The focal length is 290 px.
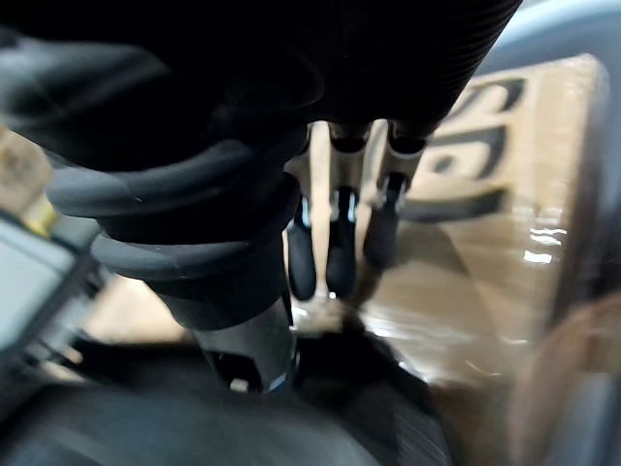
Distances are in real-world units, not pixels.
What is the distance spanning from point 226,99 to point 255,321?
61 mm

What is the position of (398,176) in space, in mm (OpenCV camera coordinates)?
(45, -32, 138)

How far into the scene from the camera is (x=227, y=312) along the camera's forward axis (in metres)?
0.08

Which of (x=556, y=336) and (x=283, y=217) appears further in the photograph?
(x=556, y=336)

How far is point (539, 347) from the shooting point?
0.15 metres

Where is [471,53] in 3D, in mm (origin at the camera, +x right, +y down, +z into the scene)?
(43, -49, 75)

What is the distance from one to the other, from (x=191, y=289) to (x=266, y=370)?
0.148 feet

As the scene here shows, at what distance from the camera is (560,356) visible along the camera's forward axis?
141 mm

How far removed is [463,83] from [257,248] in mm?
83

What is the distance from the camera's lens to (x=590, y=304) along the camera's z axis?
0.492ft

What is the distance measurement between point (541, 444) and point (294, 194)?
12.1 centimetres

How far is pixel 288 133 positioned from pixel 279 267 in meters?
0.04

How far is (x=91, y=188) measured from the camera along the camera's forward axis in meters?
0.05

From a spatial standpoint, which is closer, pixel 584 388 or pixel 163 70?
pixel 163 70

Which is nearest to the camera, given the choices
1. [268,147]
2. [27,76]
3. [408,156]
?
[27,76]

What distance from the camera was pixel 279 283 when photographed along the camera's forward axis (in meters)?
0.09

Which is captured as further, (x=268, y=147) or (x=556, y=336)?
(x=556, y=336)

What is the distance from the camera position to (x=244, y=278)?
78 millimetres

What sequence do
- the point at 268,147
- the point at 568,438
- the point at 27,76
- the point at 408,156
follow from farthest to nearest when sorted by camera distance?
the point at 408,156
the point at 568,438
the point at 268,147
the point at 27,76

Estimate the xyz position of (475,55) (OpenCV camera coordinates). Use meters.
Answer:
(0.045, -0.049, 0.077)

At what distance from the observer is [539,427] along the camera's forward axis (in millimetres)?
103

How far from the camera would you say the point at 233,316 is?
0.272ft

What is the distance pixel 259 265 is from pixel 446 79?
74 millimetres
